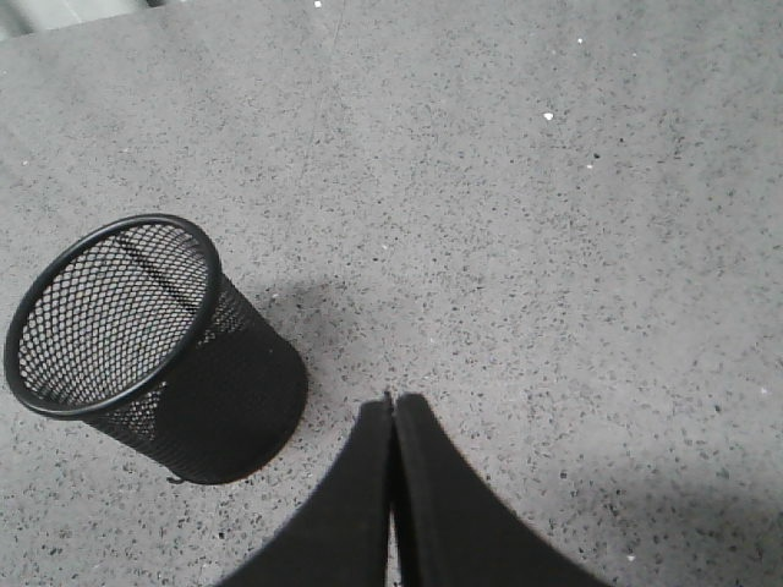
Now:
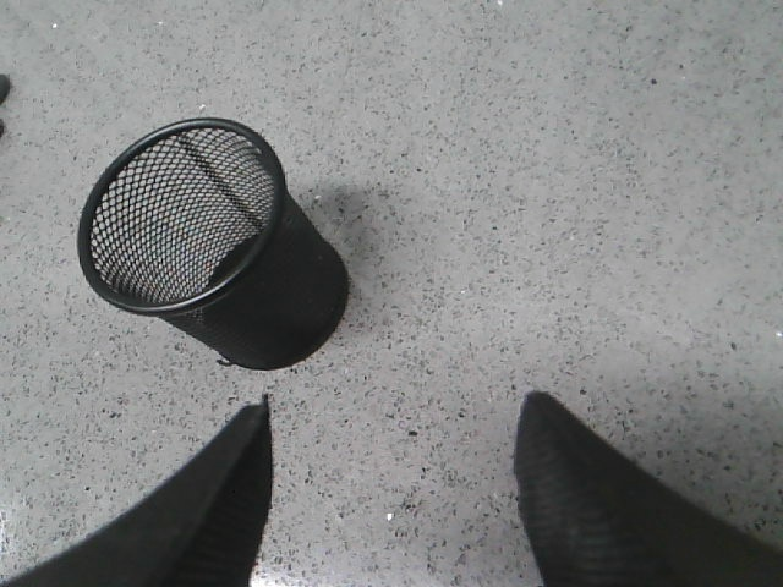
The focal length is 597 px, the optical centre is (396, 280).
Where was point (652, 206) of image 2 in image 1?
[611, 272]
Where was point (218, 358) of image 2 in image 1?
[168, 476]
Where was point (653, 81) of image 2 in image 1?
[596, 155]
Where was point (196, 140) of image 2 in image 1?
[135, 238]
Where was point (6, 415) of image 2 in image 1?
out of view
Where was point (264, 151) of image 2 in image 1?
[201, 240]
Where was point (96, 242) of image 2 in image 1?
[25, 349]
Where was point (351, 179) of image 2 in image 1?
[308, 274]
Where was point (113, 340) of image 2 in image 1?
[58, 466]
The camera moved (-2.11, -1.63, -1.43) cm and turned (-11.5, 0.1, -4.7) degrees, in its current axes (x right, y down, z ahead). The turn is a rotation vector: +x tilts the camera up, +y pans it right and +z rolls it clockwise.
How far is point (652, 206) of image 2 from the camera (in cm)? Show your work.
In image 1: (611, 272)
Lens distortion: small
Without the rotation = (611, 272) rotated by (11.5, -0.1, 4.7) degrees = (619, 169)
Parallax in y = 169 - 206 = -37 px
Pixels from centre = 169 - 280 = -111 px
Depth = (focal length * move down - pixels from centre * move ahead) / parallax = (597 * (-1.63) - (-111) * (-1.43)) / (-37) = (-973.11 - 158.73) / (-37) = -1131.84 / (-37) = 30.6 cm
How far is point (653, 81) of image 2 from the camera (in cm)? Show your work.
In image 1: (596, 155)
Lens distortion: small
Without the rotation = (596, 155) rotated by (11.5, -0.1, 4.7) degrees = (623, 41)
Parallax in y = 41 - 81 = -40 px
Pixels from centre = 41 - 280 = -239 px
Depth = (focal length * move down - pixels from centre * move ahead) / parallax = (597 * (-1.63) - (-239) * (-1.43)) / (-40) = (-973.11 - 341.77) / (-40) = -1314.88 / (-40) = 32.9 cm
